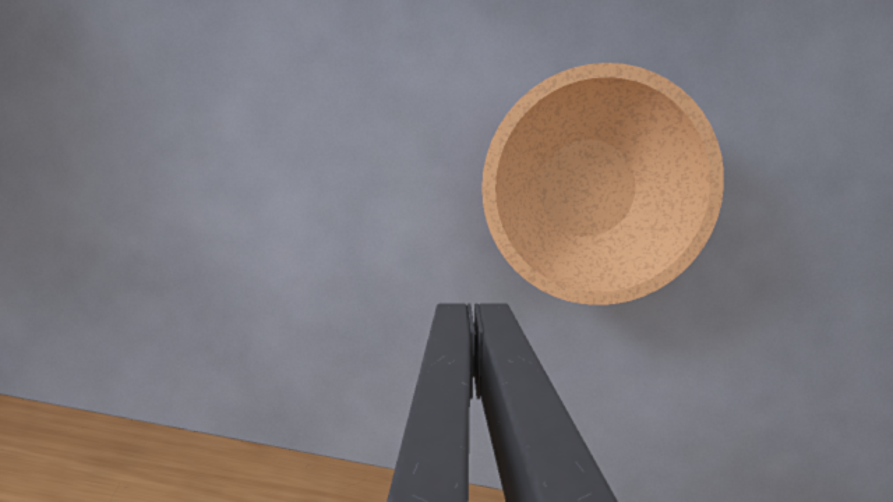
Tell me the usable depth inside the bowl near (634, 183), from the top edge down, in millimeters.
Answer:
20
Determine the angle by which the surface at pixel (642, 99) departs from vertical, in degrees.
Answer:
38
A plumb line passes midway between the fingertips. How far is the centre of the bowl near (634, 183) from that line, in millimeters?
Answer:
66
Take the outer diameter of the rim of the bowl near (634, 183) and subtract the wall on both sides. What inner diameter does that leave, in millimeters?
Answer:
79
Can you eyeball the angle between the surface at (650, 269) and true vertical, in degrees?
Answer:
33
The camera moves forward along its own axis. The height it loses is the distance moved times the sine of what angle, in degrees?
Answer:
84
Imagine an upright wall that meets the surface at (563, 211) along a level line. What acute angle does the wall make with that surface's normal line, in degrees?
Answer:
0
